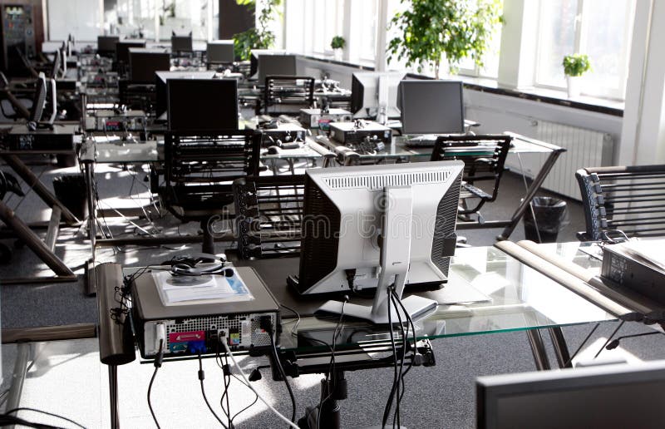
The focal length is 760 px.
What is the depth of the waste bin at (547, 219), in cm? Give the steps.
Edge pixels: (545, 196), (545, 243)
Physical size ≈ 32.9 cm
Apparent size = 243 - 196 = 47 px
Depth = focal length * physical size / apparent size = 760 * 32.9 / 47 = 532.0 cm
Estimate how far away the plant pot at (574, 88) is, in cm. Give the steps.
Edge pixels: (573, 76), (574, 97)
Physical size ≈ 18.6 cm
Apparent size = sqrt((574 - 573)^2 + (97 - 76)^2) = 21 px
Depth = focal length * physical size / apparent size = 760 * 18.6 / 21 = 673.1 cm
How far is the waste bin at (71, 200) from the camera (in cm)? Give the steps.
Edge pixels: (78, 174), (78, 219)
Physical size ≈ 34.7 cm
Apparent size = 219 - 174 = 45 px
Depth = focal length * physical size / apparent size = 760 * 34.7 / 45 = 586.0 cm
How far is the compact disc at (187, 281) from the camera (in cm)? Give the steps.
Edge pixels: (165, 281), (212, 281)
Physical size ≈ 12.8 cm
Apparent size = 212 - 165 = 47 px
Depth = focal length * physical size / apparent size = 760 * 12.8 / 47 = 207.0 cm
